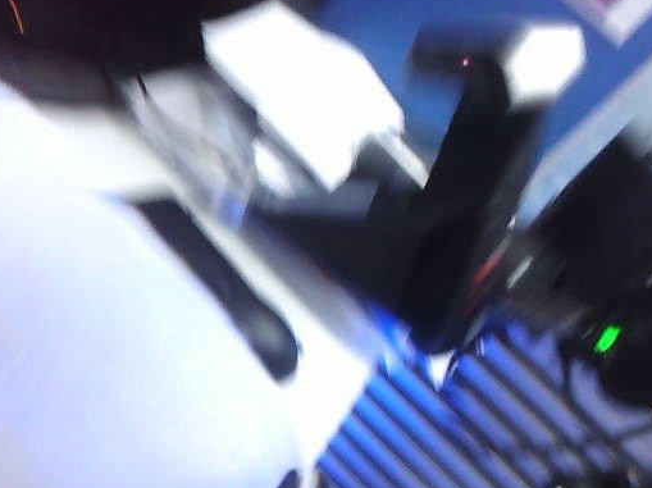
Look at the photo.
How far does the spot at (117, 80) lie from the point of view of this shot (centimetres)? 60.6 cm.
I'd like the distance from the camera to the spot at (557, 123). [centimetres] 66.6 cm.
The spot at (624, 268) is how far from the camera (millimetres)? 257 mm.
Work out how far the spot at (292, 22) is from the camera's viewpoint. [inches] 25.6 in.
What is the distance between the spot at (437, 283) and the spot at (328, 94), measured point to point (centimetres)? 43.8 cm.
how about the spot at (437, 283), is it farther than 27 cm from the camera No.
